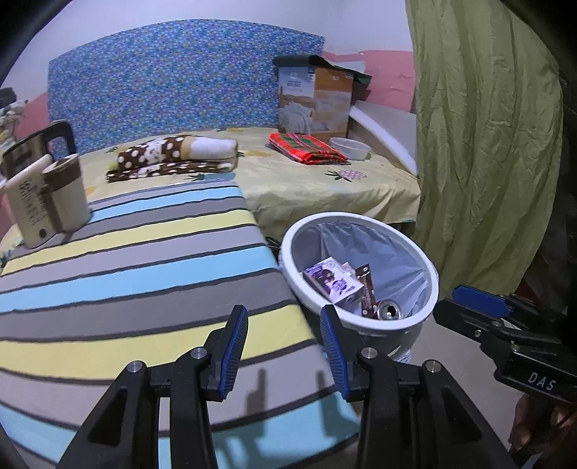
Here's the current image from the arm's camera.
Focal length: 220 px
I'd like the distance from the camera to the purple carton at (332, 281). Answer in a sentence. The purple carton at (332, 281) has a depth from the camera of 277 millimeters.
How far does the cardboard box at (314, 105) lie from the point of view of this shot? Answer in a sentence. The cardboard box at (314, 105) sits 1016 millimeters from the camera.
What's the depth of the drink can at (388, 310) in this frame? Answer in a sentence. The drink can at (388, 310) has a depth from the camera of 294 millimeters.
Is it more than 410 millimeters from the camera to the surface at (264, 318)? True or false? false
